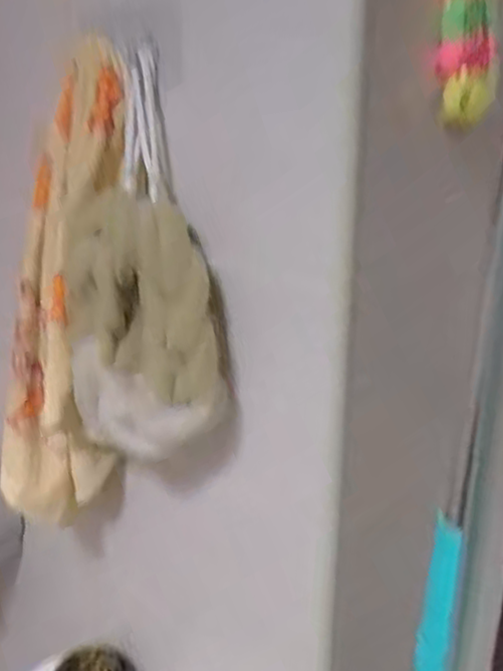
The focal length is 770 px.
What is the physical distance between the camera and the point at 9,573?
0.962m

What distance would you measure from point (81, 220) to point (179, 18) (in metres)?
0.167

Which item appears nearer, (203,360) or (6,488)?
(203,360)

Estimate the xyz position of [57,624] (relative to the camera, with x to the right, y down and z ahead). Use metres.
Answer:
(-0.251, 0.374, 0.976)

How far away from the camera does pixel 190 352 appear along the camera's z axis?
582mm

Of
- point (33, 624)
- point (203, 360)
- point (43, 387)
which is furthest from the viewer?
point (33, 624)

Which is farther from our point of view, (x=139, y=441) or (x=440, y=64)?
(x=139, y=441)

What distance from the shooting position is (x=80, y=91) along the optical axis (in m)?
0.594

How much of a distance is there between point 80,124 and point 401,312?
0.285 metres

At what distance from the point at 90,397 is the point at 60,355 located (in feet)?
0.198

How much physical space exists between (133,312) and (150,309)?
0.025 metres

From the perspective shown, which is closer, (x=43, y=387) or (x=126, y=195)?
(x=126, y=195)

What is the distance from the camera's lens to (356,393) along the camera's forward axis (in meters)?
0.608

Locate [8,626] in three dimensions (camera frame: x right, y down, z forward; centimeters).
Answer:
(-31.6, 37.9, 97.6)

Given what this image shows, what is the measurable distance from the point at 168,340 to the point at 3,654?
632 millimetres

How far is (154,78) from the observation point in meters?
0.581

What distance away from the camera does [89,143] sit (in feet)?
1.966

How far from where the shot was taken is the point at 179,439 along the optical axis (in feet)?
1.973

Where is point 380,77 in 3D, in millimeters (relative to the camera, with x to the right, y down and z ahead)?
(82, -166, 513)

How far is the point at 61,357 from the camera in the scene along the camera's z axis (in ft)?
2.136

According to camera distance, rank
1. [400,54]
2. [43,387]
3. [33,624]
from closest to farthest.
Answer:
[400,54] < [43,387] < [33,624]

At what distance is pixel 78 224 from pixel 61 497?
27.4cm

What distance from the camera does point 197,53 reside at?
0.578 m
